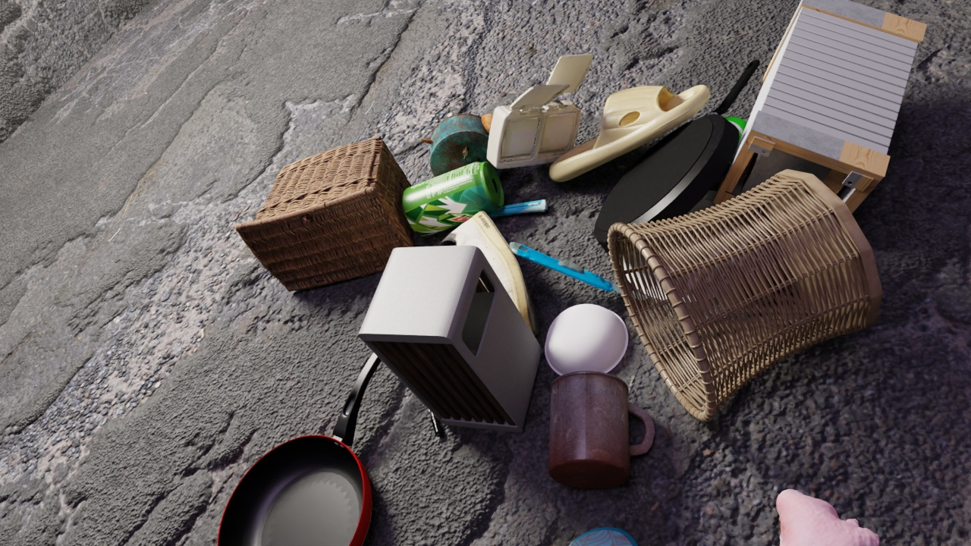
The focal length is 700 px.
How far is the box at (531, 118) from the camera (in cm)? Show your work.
Edge pixels: (487, 142), (592, 60)
Real span parallel to the image plane ≈ 19.8 cm
Span in pixels = √((592 - 487)² + (142 - 60)²) = 133 px
Depth = focal length × real span / span in pixels = 700 × 19.8 / 133 = 104.2 cm
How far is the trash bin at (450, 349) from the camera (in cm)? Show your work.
Edge pixels: (456, 245), (457, 426)
Real span parallel to the image plane ≈ 21.4 cm
Span in pixels = √((457 - 456)² + (426 - 245)²) = 181 px
Depth = focal length × real span / span in pixels = 700 × 21.4 / 181 = 82.8 cm
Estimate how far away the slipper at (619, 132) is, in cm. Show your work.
Edge pixels: (549, 169), (710, 93)
Real span parallel to the image plane ≈ 25.7 cm
Span in pixels = √((710 - 549)² + (169 - 93)²) = 178 px
Depth = focal length × real span / span in pixels = 700 × 25.7 / 178 = 101.1 cm
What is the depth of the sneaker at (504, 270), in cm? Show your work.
Edge pixels: (441, 241), (537, 332)
Real span parallel to the image plane ≈ 18.5 cm
Span in pixels = √((537 - 441)² + (332 - 241)²) = 132 px
Depth = focal length × real span / span in pixels = 700 × 18.5 / 132 = 98.1 cm
